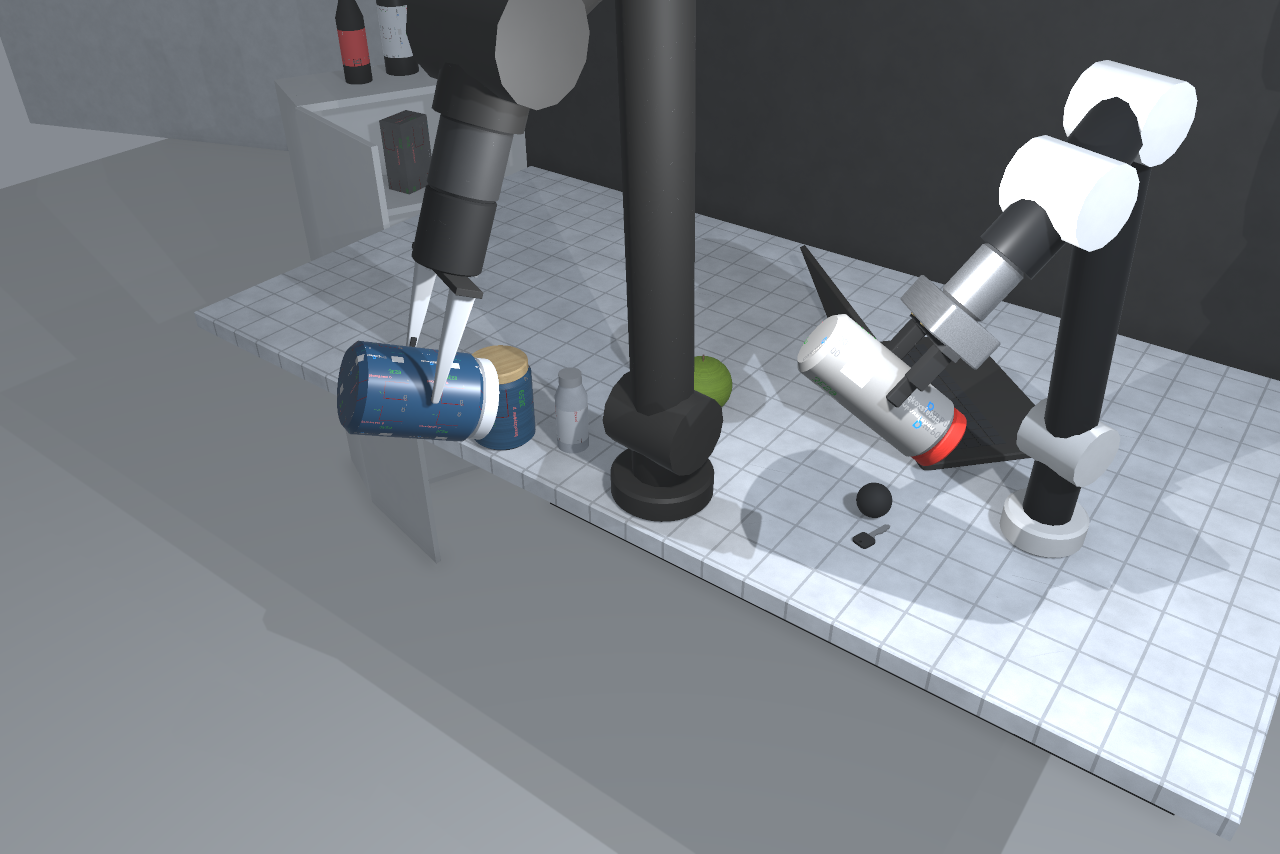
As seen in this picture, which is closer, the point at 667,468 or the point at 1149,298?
the point at 667,468

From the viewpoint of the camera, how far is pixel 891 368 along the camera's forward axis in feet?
2.882

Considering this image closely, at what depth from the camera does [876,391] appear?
2.874 ft

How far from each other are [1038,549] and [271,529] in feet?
6.817

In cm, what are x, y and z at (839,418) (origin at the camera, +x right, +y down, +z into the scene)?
(27.7, -1.2, 141.6)

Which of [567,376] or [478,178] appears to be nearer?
[478,178]

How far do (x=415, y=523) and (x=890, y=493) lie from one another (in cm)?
160.8

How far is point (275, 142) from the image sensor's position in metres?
5.010

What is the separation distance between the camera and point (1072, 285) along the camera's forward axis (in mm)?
1004

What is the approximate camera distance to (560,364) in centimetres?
153.6

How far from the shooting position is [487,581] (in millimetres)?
2517

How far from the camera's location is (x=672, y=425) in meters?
1.159

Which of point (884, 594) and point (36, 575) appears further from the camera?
point (36, 575)

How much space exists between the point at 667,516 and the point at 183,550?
1847mm

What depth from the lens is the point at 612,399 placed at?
121.0 centimetres

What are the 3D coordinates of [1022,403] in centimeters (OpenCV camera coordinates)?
(53.4, -3.3, 142.4)

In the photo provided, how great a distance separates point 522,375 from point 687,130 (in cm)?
43.7
